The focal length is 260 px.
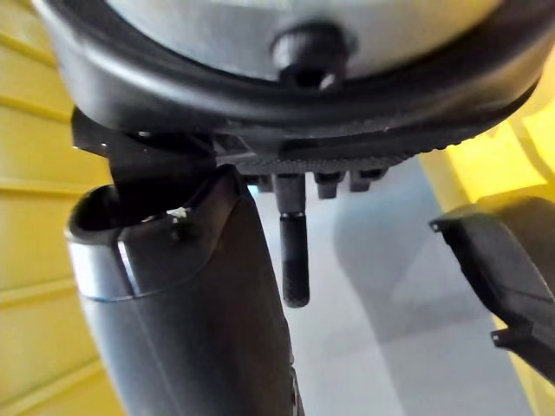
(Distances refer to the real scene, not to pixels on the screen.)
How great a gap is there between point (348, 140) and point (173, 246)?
0.176ft

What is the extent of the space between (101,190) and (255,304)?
0.170 ft

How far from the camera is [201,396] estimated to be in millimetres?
62

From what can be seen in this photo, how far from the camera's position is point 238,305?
0.221 feet

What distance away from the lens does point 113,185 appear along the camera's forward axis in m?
0.071

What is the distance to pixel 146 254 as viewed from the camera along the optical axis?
55 millimetres

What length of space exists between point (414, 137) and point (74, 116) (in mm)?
90

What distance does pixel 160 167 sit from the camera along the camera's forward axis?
0.067 m

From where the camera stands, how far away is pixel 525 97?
0.068 metres

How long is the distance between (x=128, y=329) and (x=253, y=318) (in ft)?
0.097

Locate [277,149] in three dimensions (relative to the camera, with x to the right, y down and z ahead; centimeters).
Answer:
(-0.1, -1.8, 7.8)

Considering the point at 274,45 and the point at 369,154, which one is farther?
the point at 369,154

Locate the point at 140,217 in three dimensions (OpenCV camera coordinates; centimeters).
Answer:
(-3.8, 0.2, 7.0)

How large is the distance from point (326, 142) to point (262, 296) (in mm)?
48

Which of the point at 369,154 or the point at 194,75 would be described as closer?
the point at 194,75

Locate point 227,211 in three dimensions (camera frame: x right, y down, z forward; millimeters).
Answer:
(-15, 0, 69)

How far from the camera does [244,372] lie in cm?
6.8

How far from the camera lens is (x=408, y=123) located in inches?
2.49

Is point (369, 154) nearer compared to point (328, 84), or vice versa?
point (328, 84)

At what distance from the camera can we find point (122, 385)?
0.196ft

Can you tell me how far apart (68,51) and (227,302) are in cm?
6.2
